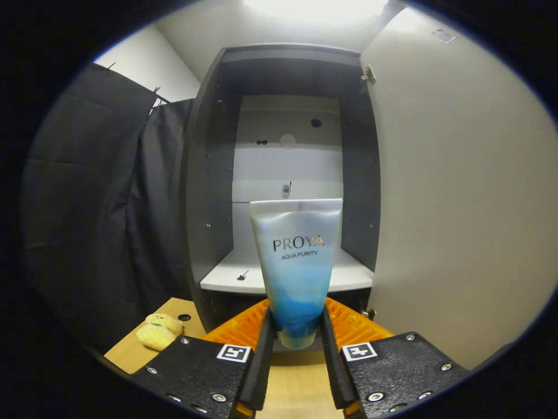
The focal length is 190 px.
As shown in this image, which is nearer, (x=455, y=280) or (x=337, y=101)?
(x=455, y=280)

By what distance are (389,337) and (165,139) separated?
1.221m

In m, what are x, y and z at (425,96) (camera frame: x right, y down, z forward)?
(0.197, -0.189, 0.159)

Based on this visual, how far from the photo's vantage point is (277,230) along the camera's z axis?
3.43 inches

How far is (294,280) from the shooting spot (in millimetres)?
93

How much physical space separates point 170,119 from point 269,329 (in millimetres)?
1310

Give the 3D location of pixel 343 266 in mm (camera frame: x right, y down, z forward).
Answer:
(144, 148, 394)

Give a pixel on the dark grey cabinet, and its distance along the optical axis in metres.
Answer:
[207,192], 0.377 metres

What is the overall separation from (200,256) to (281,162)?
388 millimetres

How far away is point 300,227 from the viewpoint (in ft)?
0.286

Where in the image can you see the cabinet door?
(469,192)

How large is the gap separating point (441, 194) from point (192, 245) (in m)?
0.381

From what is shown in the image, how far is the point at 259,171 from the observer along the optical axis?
1.857 feet

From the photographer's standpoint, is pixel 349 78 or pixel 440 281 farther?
pixel 349 78

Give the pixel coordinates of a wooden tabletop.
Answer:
[295, 384]

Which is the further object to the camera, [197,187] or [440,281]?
[197,187]

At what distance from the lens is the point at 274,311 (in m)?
0.104

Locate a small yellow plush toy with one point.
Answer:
(158, 331)

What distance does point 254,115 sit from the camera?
57.1cm

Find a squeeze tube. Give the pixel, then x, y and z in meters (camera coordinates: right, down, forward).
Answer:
[296, 255], at (0.008, 0.026, 0.090)

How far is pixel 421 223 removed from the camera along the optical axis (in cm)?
20.6

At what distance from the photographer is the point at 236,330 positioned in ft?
0.290
